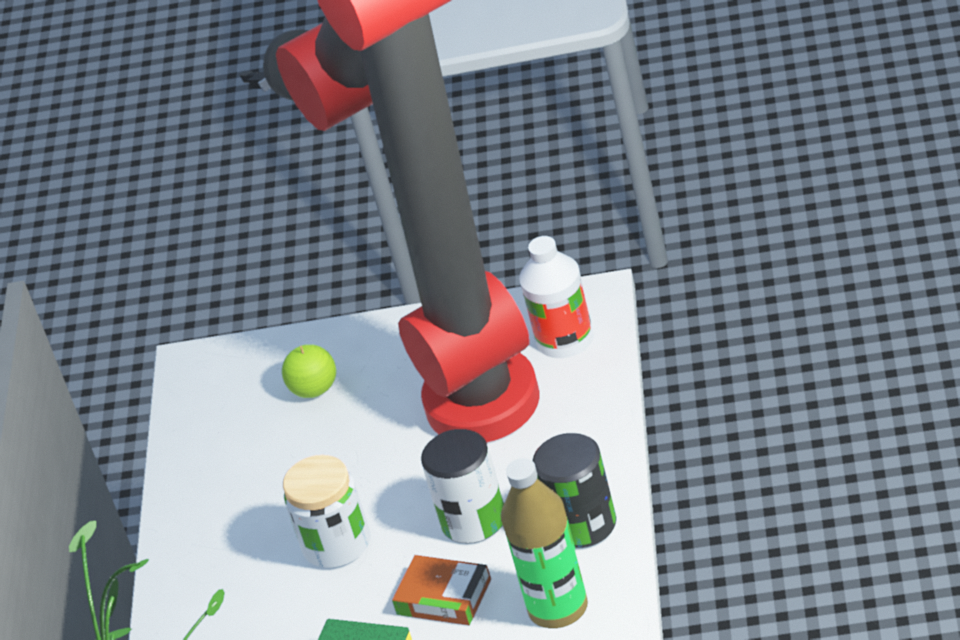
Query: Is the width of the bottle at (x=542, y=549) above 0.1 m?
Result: no
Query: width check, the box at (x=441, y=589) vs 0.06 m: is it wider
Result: yes
